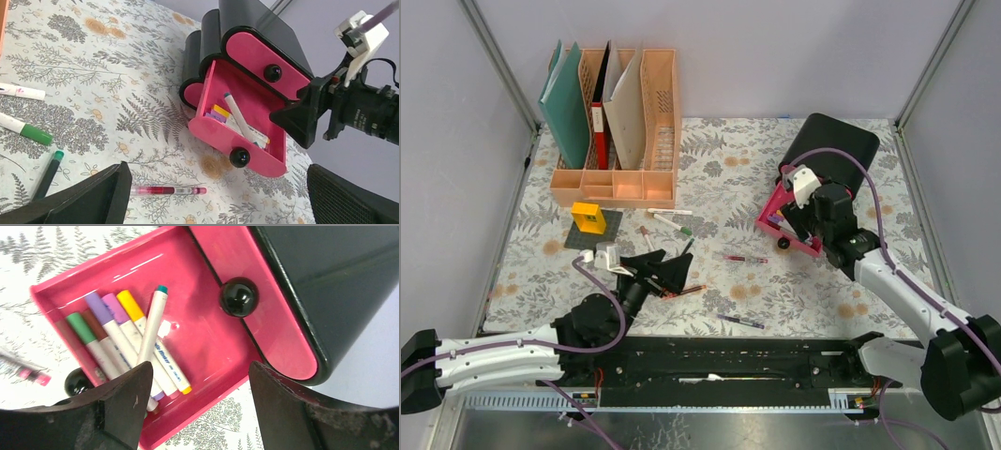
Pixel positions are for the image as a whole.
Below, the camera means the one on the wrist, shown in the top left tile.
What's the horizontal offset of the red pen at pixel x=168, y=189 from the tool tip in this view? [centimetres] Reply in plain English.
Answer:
The lateral move that lines the hand up with the red pen at pixel x=168, y=189 is 7 cm to the left.
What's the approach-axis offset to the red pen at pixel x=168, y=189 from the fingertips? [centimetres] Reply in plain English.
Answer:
Along where the gripper points, the separation between its tips and the red pen at pixel x=168, y=189 is 11 cm.
